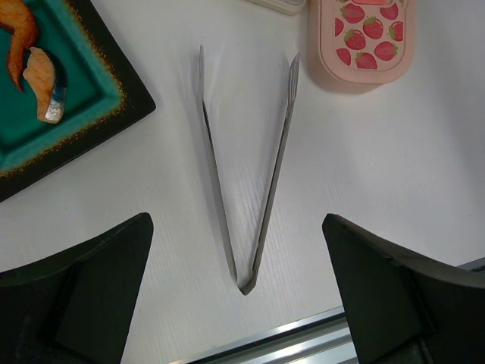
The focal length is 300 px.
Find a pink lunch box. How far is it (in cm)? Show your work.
Pixel: (361, 39)
Edges: (308, 46), (414, 46)
Span in pixels = 414 - 308 = 106 px
True span ~ 11.3 cm
Distance from the camera = focal length * true span / span in pixels = 300 * 11.3 / 106 = 32.0 cm
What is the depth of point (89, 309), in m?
0.09
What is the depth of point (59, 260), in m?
0.09
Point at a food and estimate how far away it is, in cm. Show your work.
Pixel: (44, 73)
Edges: (45, 50), (45, 121)
Span in pixels = 121 - 50 = 71 px
True span ~ 7.3 cm
Distance from the camera = focal length * true span / span in pixels = 300 * 7.3 / 71 = 30.8 cm
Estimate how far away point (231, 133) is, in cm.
34.3
